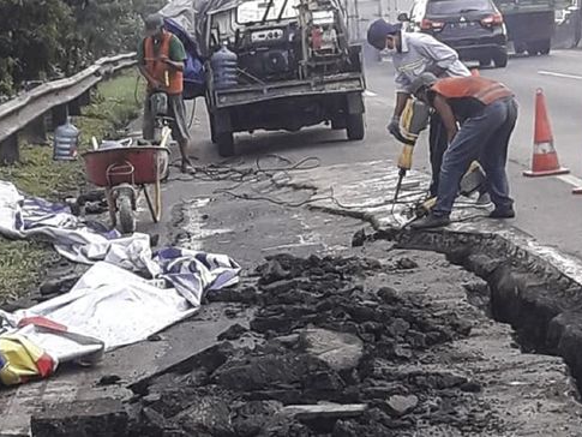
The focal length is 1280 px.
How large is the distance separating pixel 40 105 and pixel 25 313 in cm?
683

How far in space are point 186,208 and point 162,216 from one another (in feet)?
1.95

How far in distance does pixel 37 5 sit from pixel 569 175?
5.33 meters

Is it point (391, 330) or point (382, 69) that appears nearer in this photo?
point (391, 330)

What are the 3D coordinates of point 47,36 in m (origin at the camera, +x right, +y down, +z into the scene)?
(-2.46, -1.83, 12.84)

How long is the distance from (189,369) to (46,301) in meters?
1.49

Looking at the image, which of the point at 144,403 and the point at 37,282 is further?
the point at 37,282

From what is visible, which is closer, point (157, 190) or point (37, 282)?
point (37, 282)

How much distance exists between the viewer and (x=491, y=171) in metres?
9.61

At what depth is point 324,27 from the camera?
16444 millimetres

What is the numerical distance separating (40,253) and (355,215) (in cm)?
282

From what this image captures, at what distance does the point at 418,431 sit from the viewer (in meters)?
4.98

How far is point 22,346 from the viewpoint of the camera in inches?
232

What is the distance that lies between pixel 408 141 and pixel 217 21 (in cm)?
770

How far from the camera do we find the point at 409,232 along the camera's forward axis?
929 cm

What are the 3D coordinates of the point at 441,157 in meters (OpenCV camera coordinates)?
(1.19, -0.48, 10.13)

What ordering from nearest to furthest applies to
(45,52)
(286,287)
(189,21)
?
(286,287), (45,52), (189,21)

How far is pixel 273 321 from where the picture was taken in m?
6.66

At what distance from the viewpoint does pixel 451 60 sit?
10.1m

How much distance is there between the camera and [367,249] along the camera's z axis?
893 cm

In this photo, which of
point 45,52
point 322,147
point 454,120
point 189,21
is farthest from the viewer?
point 189,21

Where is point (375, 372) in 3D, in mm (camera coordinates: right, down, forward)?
(372, 684, 5661)

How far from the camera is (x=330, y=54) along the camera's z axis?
16.3 meters
